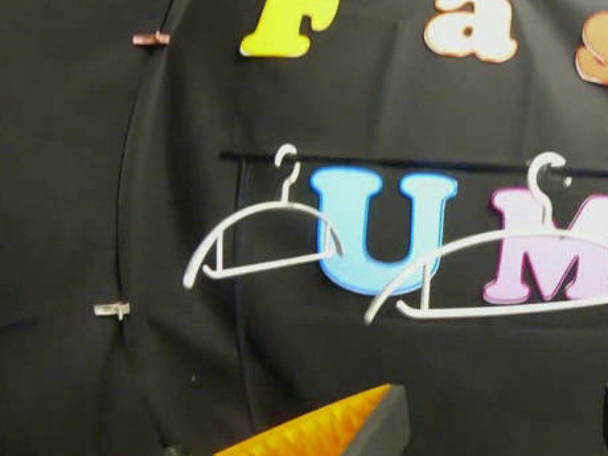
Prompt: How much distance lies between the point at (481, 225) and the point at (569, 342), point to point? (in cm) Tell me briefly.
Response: The real-world distance between the point at (481, 225) and the point at (569, 342) is approximately 38.0cm.

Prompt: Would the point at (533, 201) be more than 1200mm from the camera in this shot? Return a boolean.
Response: False

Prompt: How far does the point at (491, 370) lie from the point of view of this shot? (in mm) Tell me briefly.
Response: The range from the camera to the point at (491, 370) is 844mm.

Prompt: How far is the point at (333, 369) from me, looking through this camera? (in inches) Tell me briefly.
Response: The point at (333, 369) is at a depth of 36.6in.

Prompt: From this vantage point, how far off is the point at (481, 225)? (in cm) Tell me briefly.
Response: The point at (481, 225) has a depth from the camera of 83.4cm.

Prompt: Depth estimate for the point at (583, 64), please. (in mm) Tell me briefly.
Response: Measured from the camera, the point at (583, 64) is 763mm away.

